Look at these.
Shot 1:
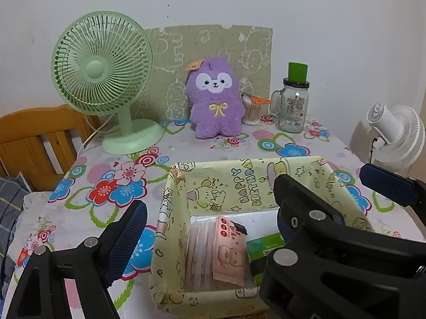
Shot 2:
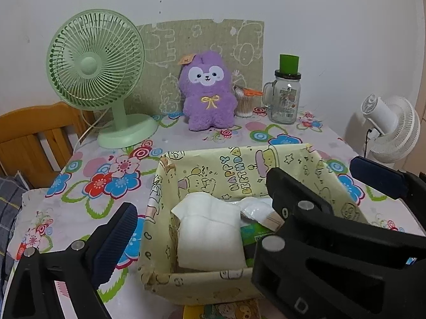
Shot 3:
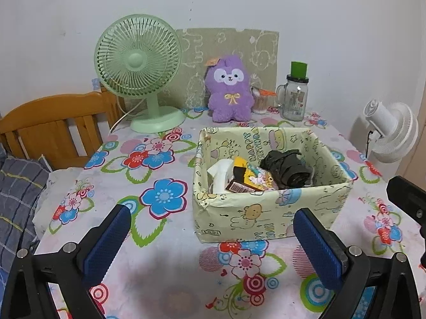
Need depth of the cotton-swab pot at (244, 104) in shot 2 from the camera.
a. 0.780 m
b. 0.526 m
b.
